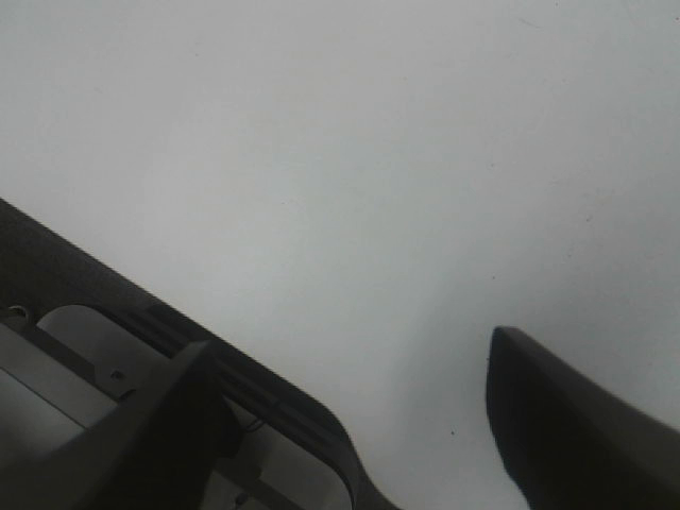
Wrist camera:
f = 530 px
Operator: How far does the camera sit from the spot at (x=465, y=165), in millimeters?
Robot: 306
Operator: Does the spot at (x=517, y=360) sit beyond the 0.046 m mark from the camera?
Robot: yes
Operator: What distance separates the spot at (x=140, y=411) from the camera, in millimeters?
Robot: 88
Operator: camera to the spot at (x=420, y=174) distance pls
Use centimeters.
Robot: 31.1
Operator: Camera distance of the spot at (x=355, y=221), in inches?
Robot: 12.4
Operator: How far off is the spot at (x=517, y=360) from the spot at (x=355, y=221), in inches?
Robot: 8.3
